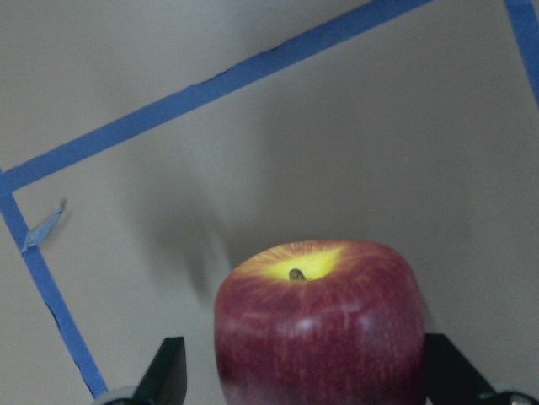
- By how much, and which way, is the dark red apple off to the side of the gripper?
- Right by 0.2 cm.
- vertical gripper-frame offset to the dark red apple?
- Up by 2.8 cm.
